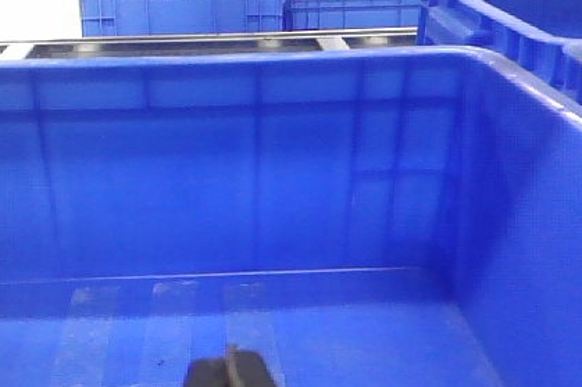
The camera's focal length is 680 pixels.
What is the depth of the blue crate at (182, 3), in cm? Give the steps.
Physical size ≈ 32.3 cm
Edges: (80, 7), (283, 2)
Size in the image = sqrt((283 - 80)^2 + (7 - 2)^2) = 203 px
Distance from the camera = focal length * physical size / size in the image = 680 * 32.3 / 203 = 108.2 cm
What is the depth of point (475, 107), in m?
0.397
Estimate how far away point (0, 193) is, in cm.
43.6
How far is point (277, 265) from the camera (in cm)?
46.6
